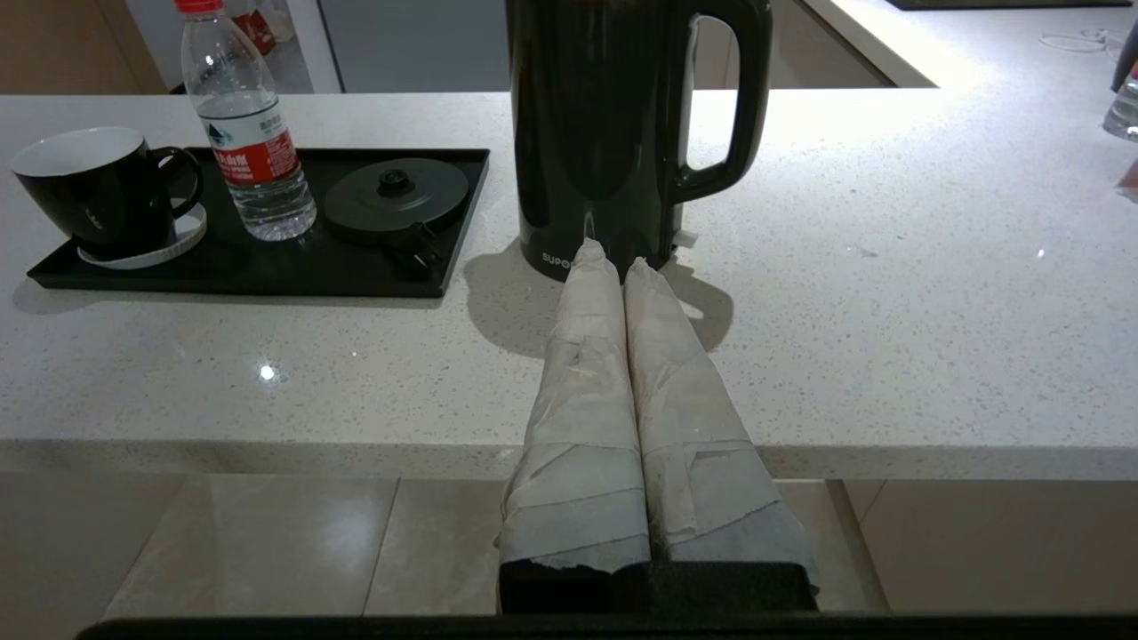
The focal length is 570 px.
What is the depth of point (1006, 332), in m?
0.420
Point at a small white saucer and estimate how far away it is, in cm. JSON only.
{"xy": [191, 223], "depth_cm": 52.1}
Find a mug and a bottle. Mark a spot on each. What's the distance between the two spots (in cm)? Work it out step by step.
Mug: at (92, 174), depth ≈ 42.4 cm
Bottle: at (231, 87), depth ≈ 43.3 cm
Gap in the image plane ≈ 12.2 cm
Depth gap = 43.3 − 42.4 = 0.9 cm
Straight-line distance = √(gap in the image plane² + depth gap²) = √(12.2² + 0.9²) = 12.2 cm
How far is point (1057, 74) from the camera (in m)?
0.803
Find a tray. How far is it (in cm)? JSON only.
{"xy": [314, 265], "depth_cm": 49.3}
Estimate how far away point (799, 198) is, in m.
0.561
